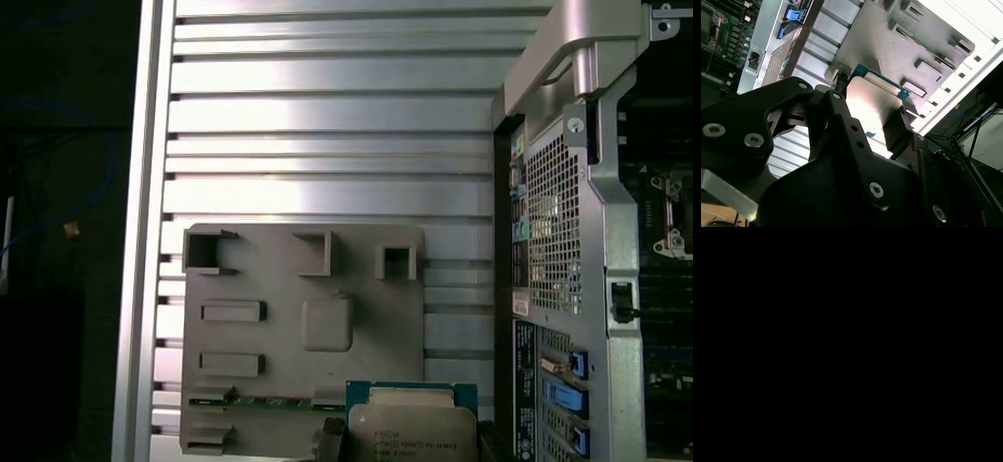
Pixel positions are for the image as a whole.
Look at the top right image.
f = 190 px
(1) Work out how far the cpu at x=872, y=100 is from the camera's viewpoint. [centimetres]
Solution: 14.8 cm.
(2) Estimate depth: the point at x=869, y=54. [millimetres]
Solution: 357 mm.
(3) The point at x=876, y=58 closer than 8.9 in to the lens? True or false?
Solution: False.
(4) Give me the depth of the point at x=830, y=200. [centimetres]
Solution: 6.2 cm.
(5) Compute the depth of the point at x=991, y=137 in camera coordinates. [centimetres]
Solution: 133.6 cm.
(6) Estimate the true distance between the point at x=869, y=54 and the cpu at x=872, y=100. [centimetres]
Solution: 23.3 cm.
